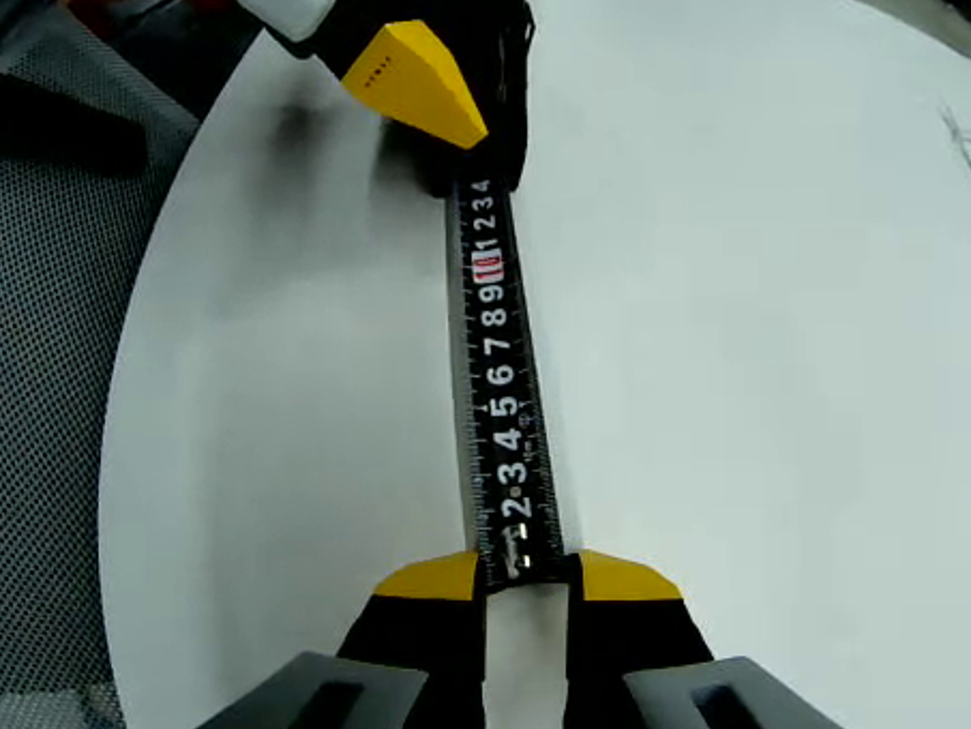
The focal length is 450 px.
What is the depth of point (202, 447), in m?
0.136
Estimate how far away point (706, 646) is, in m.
0.062
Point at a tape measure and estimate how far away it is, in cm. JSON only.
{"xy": [519, 547], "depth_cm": 10.7}
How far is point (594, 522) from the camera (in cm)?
12.8
